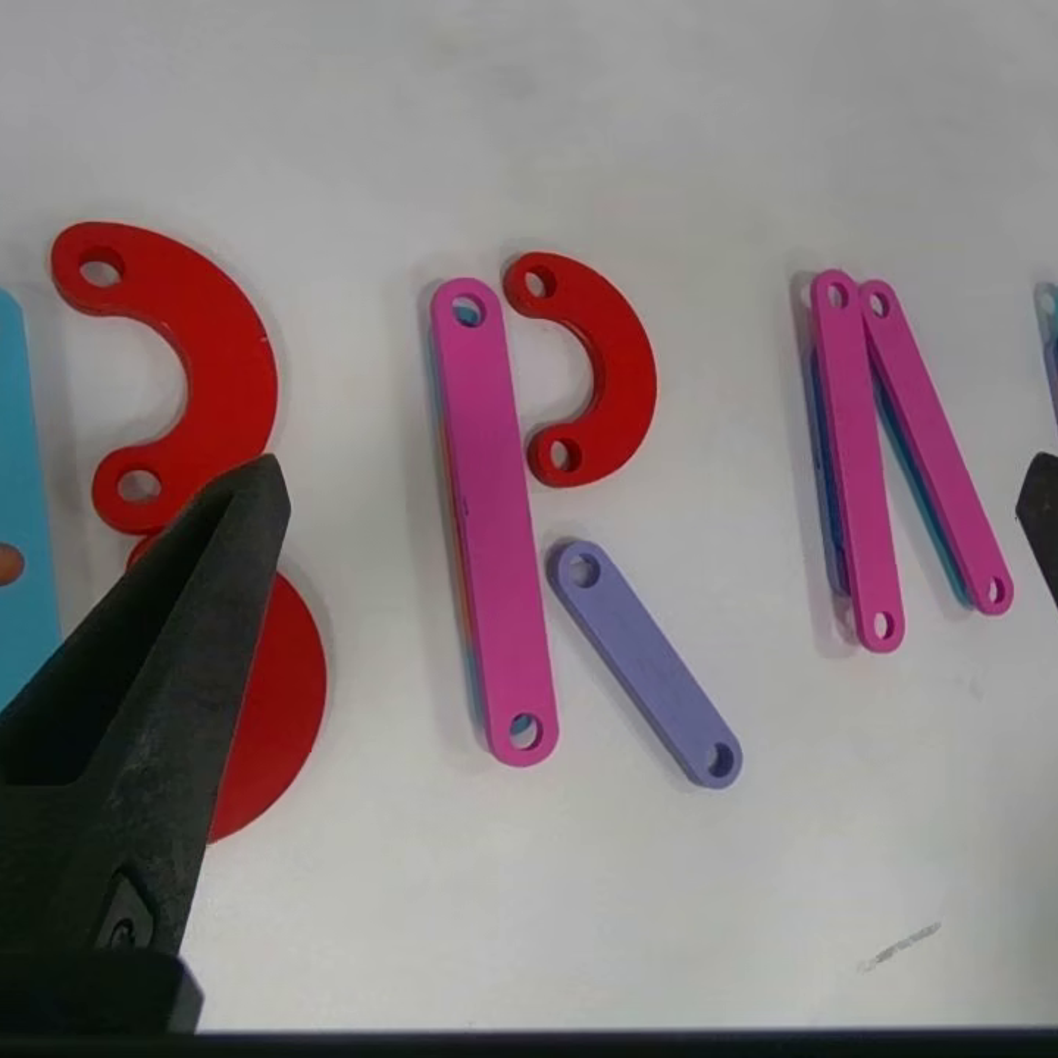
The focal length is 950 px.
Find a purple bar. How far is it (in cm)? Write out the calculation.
Position in the image: (647, 660)
Edges: (558, 542), (731, 784)
Size in pixels = √((731 - 558)² + (784 - 542)²) = 297 px
Physical size ≈ 9.0 cm
Distance = focal length × physical size / size in pixels = 950 × 9.0 / 297 = 28.8 cm
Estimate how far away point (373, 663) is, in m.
0.243
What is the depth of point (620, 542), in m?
0.284
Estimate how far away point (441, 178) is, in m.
0.270
